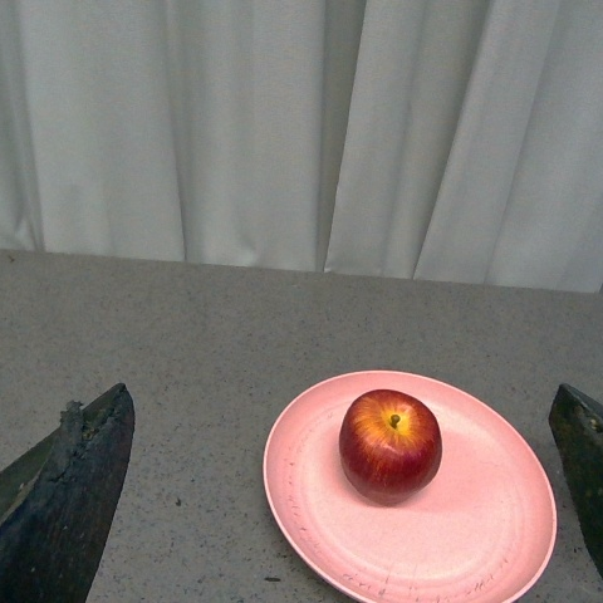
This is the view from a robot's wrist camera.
claw alignment to the plate located at (471, 539) (centimeters): 12.5 right, 26.8 down
required fingertip move to reach the apple (centimeters): 6.2 right, 19.5 down, 19.0 forward
fingertip plane to the plate located at (471, 539) (centimeters): 15.7
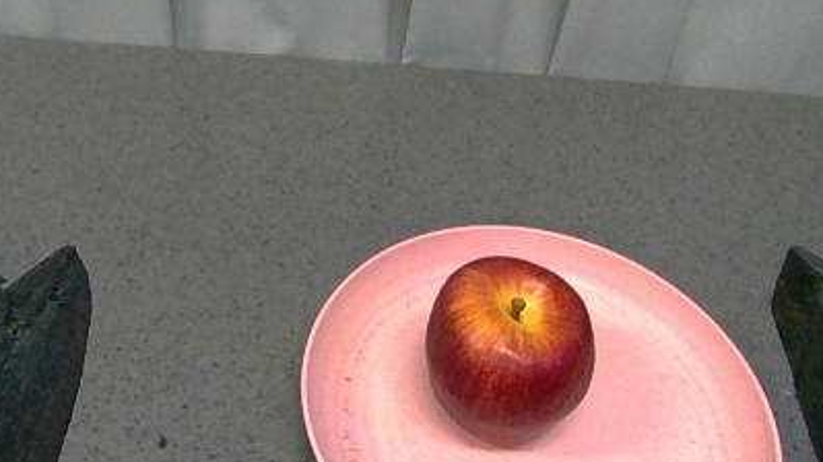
claw alignment to the apple (centimeters): 6.2 right, 19.8 down
fingertip plane to the apple (centimeters): 18.6
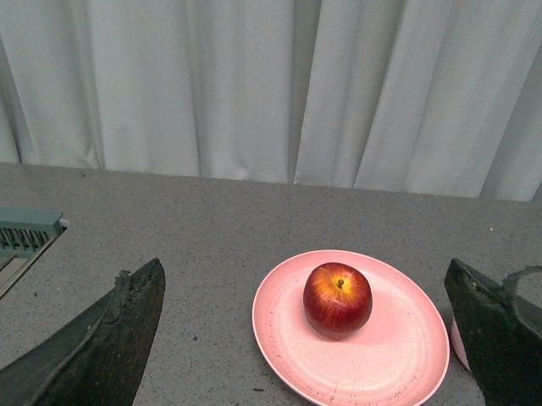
claw alignment to the apple (centimeters): 6.2 right, 19.8 down
fingertip plane to the plate located at (392, 363) (centimeters): 15.8
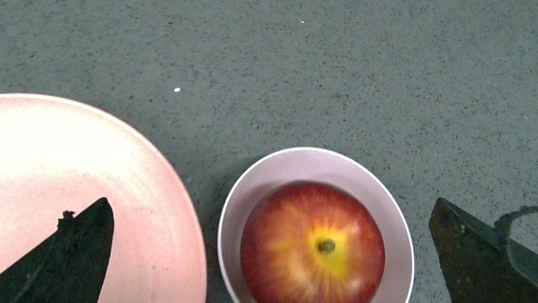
claw alignment to the apple (centimeters): 3.1 right, 8.0 down
fingertip plane to the apple (centimeters): 6.0
